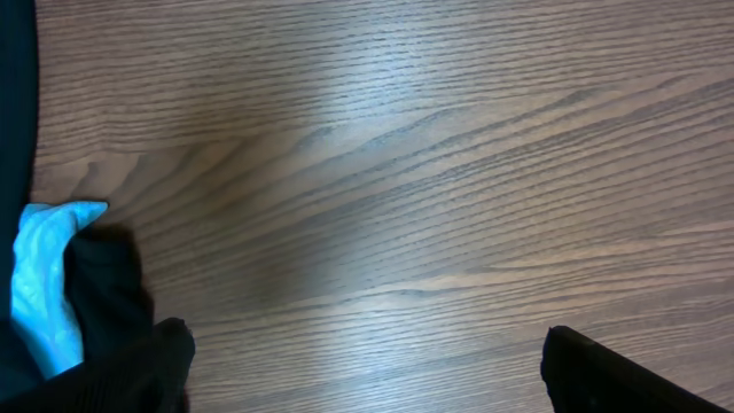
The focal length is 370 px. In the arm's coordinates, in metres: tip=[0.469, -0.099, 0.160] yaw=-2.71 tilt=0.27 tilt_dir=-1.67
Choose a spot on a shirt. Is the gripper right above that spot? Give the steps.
Shirt: at (45, 275)
Going straight down, the gripper lands at: (333, 202)
Offset right in the image ≈ -0.176 m
Offset up in the image ≈ -0.037 m
Image right, in the arm's axes = (cos(yaw), sin(yaw)) = (cos(-2.71), sin(-2.71)) = (-0.908, -0.418)
Image up, in the arm's axes = (-sin(yaw), cos(yaw)) = (0.418, -0.908)
Move = offset right × image right + offset up × image up = -0.176 × (-0.908, -0.418) + (-0.037) × (0.418, -0.908) = (0.144, 0.107) m
Goal = tip + move = (0.469, -0.099) + (0.144, 0.107) = (0.613, 0.008) m
Length of the move = √(0.144² + 0.107²) = 0.179 m
Lined up (within 0.02 m)? 0.179 ≥ 0.02, so no
